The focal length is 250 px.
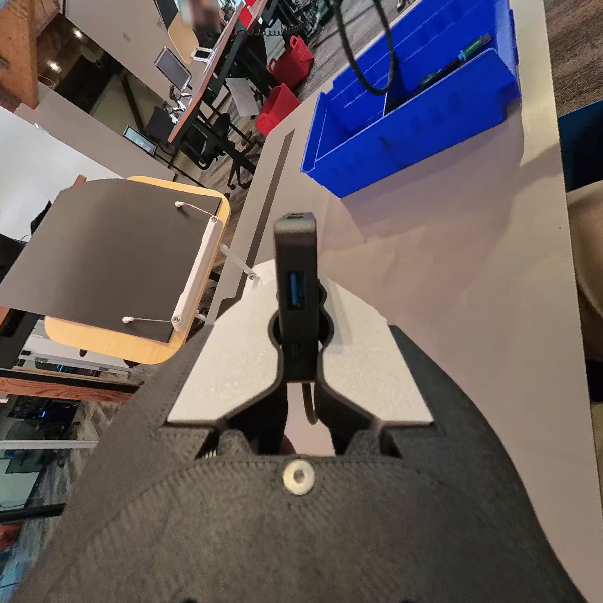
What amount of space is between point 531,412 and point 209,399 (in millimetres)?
279

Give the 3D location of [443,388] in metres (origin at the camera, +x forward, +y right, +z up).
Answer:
(0.070, 0.039, -0.024)

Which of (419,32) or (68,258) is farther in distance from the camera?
(68,258)

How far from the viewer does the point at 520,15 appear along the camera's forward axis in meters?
0.369

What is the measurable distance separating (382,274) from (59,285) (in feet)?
1.800

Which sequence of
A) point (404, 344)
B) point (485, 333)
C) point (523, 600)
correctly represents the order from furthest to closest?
point (485, 333)
point (404, 344)
point (523, 600)

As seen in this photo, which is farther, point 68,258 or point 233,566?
point 68,258

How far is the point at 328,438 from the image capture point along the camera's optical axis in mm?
343

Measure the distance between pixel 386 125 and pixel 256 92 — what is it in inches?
158.22

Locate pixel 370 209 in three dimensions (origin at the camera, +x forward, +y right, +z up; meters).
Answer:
(0.444, 0.120, 0.161)

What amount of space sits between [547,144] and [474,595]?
0.415 meters

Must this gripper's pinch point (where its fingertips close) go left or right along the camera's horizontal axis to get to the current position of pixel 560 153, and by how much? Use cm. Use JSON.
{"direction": "right", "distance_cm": 27.8}

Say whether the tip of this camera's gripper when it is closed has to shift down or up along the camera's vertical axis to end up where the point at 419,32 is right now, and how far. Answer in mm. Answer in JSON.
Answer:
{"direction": "up", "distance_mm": 419}

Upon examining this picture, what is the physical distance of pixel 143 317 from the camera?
1.373 feet

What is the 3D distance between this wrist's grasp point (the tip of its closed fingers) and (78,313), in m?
0.465

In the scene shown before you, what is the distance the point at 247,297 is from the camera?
4.31 inches

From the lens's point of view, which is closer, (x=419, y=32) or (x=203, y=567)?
(x=203, y=567)

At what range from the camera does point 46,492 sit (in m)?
4.276

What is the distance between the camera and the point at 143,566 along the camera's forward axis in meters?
0.039

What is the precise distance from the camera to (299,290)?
0.080 m

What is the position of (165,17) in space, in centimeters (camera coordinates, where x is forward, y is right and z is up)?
(195.4, -104.6, 219.4)

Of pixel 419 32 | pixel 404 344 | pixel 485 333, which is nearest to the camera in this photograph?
pixel 404 344

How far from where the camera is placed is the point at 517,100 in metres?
0.327

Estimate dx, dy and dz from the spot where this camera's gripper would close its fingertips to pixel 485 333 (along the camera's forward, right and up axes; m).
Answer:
(0.120, 0.191, -0.044)

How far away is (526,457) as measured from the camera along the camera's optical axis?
0.211 metres

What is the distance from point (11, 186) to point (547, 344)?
17.235 feet

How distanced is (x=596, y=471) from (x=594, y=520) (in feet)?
0.105
